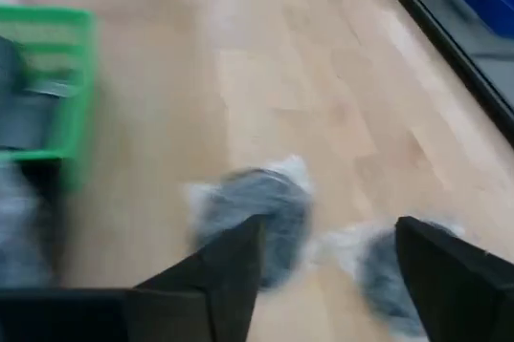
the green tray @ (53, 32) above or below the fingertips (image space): above
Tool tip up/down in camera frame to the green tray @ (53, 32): up
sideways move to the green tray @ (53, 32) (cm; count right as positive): -21
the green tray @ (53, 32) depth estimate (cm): 25
